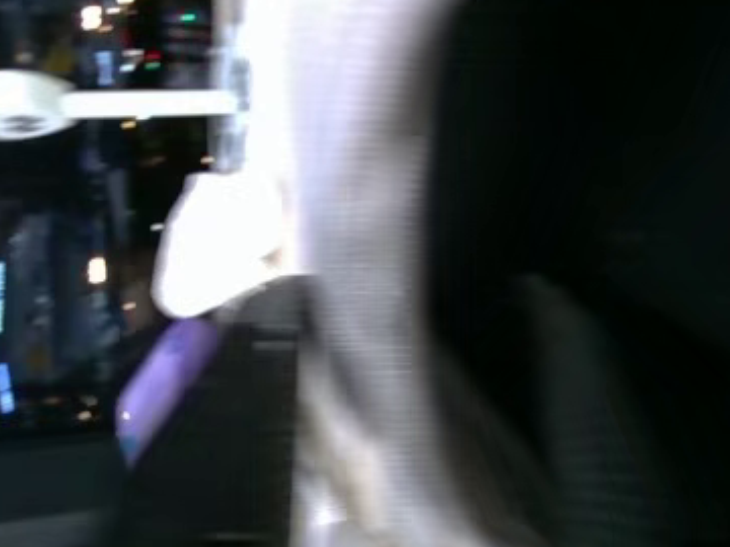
[request] Estimate how far from the lens the spot at 313,274 is.
[reply] Around 8.8 cm.
[request] What's the distance from my viewpoint to the spot at 242,483?
[reply] Around 6.4 cm.
[request] Does the spot at 337,367 lie farther from the camera than the spot at 149,497? Reply YES or NO.
[reply] YES.
[request] What is the depth value of the spot at 290,381?
[reply] Around 7.5 cm.
[request] What distance is the spot at 359,254 from the camera at?
[reply] Around 8.6 cm.
[request] From where this photo was taken, how far away is the spot at 398,317?
[reply] Around 8.9 cm.
